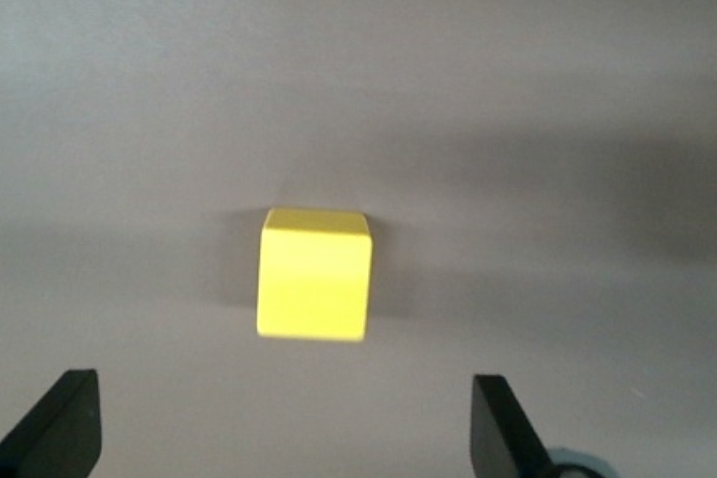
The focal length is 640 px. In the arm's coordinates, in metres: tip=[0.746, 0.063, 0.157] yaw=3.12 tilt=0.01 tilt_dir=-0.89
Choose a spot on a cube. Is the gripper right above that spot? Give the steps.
Cube: pixel (315, 274)
Spot straight below the gripper: (308, 267)
Error right in the image: about 0.003 m
Error up in the image: about -0.003 m
Image right, in the arm's axes = (cos(yaw), sin(yaw)) = (cos(3.12), sin(3.12)) = (-1.000, 0.022)
Image up, in the arm's axes = (-sin(yaw), cos(yaw)) = (-0.022, -1.000)
Move = error right * image right + error up * image up = 0.003 * (-1.000, 0.022) + (-0.003) * (-0.022, -1.000) = (-0.003, 0.003) m
Goal = tip + move = (0.746, 0.063) + (-0.003, 0.003) = (0.743, 0.066) m
Length of the move = sqrt((-0.003)^2 + 0.003^2) = 0.004 m
Lined up (within 0.02 m)? 0.004 < 0.02, so yes
